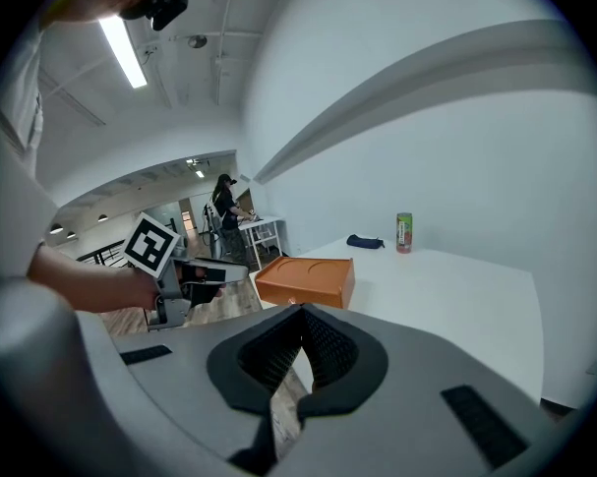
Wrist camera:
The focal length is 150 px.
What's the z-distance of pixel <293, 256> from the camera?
90.0 in.
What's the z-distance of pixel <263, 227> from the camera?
83.0 in.
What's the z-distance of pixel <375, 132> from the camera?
24.4 in.
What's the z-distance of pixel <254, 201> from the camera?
117.3 in.
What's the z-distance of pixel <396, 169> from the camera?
23.7 in.
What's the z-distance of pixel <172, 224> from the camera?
143.2 in.
